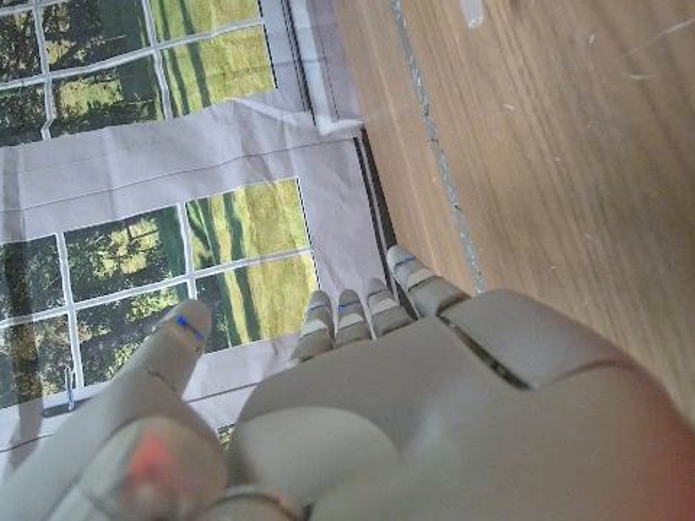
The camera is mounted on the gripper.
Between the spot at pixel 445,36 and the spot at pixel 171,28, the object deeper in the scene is the spot at pixel 171,28.
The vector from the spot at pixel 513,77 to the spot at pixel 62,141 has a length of 68 cm.
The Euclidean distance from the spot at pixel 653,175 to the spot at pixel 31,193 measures 74 cm.
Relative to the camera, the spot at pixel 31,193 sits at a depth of 51 cm.
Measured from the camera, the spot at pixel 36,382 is 48 cm away.
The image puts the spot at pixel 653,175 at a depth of 11 cm.
